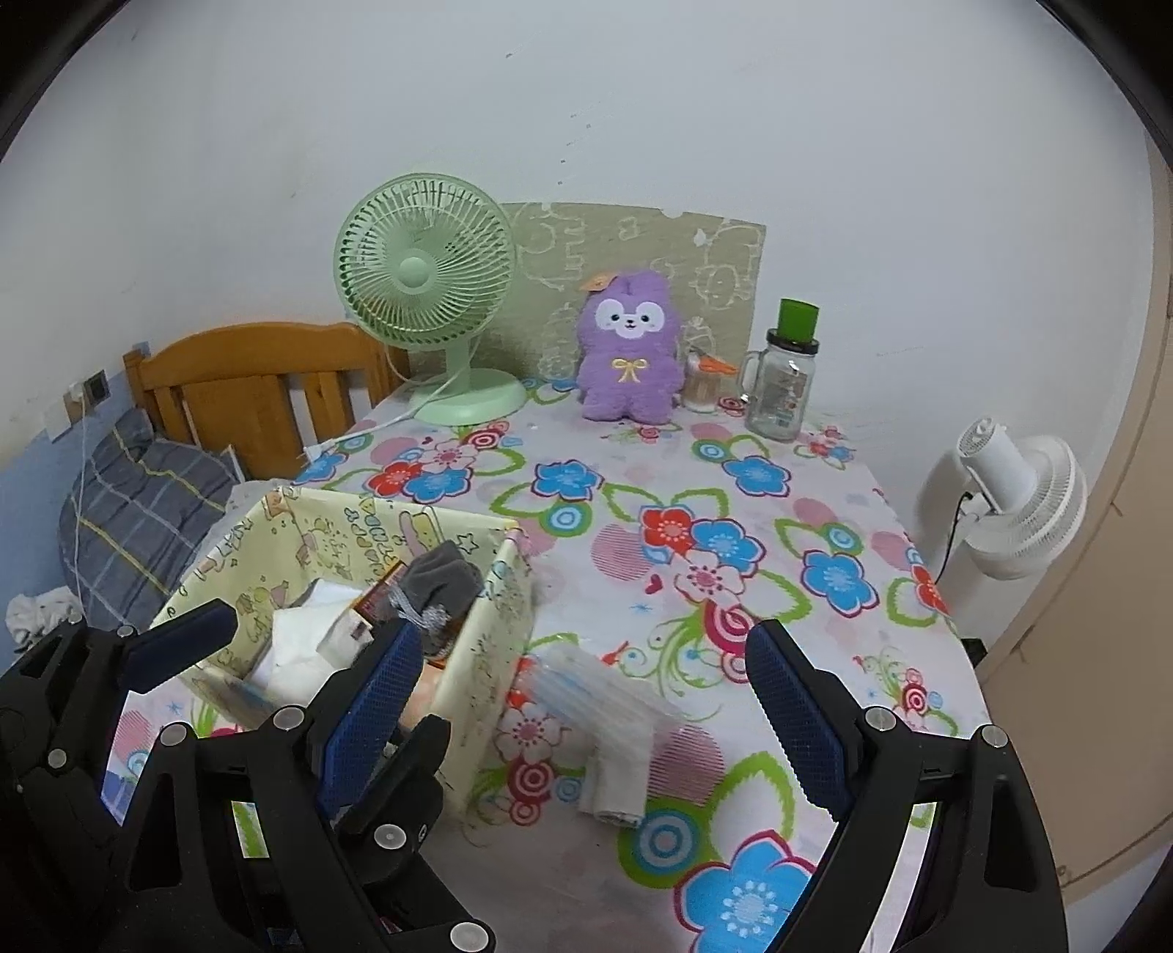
If the arm picks up objects in order from the left of the image to the right, which does it grab first, the purple plush toy at (629, 325) or the green fan at (425, 256)? Answer: the green fan
If the purple plush toy at (629, 325) were mistakenly moved to exactly where the green fan at (425, 256) is, would it shift to the right or left? Answer: left
